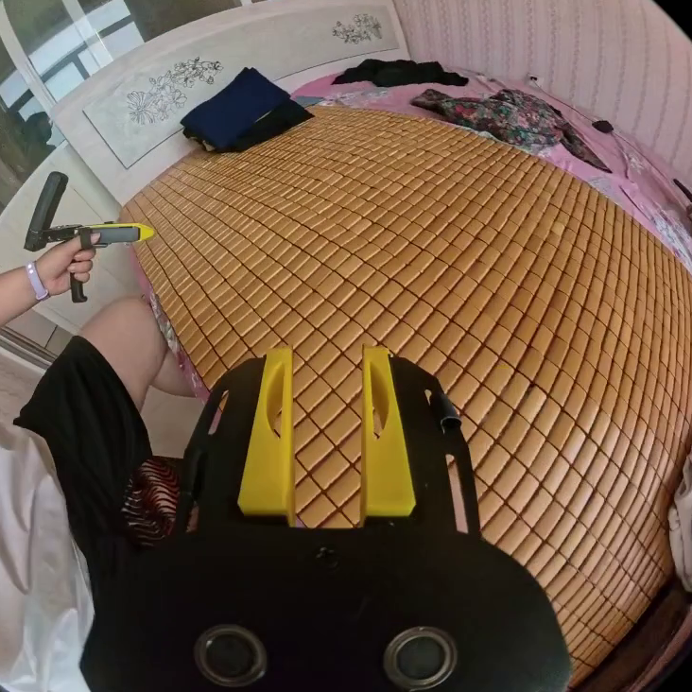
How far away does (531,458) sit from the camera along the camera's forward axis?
0.728 ft

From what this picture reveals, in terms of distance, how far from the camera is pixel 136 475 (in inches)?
12.53

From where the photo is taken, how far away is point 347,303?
337 millimetres

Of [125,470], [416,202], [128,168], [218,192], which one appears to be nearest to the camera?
[125,470]

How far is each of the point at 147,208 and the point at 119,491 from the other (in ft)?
2.614

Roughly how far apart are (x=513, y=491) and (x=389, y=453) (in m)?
0.240

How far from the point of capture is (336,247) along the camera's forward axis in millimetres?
384

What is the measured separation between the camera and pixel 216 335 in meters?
0.347

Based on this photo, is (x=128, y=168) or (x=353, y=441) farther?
(x=128, y=168)

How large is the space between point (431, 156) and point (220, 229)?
474mm

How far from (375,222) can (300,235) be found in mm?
125

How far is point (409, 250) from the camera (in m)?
0.366

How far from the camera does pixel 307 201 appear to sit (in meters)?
0.453

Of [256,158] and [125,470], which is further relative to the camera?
[256,158]

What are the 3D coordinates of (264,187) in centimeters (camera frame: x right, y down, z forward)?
(-17.7, -35.2, 50.9)

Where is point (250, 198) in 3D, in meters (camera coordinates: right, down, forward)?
(-0.198, -0.313, 0.490)

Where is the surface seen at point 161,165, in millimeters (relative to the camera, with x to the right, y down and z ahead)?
(-715, -715, 737)

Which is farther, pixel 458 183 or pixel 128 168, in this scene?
pixel 128 168

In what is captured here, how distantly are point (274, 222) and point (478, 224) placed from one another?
348mm

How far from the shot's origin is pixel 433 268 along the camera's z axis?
34.8 cm

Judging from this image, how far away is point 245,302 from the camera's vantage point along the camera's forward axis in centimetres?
36.5

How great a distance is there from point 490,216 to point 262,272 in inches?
15.12

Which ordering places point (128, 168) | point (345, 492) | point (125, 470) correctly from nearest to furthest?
point (345, 492) → point (125, 470) → point (128, 168)
